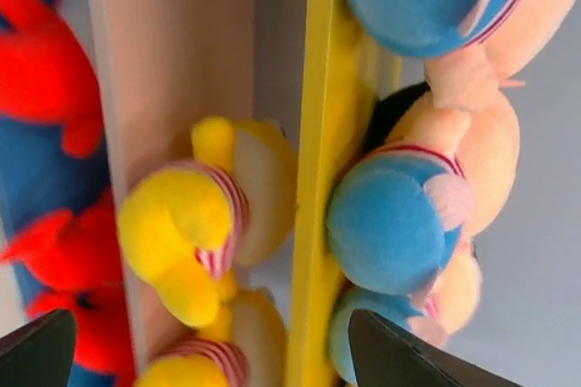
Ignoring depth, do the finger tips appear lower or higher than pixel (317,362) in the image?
Higher.
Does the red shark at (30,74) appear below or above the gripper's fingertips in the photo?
Above.
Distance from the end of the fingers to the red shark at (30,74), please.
26.8 cm.
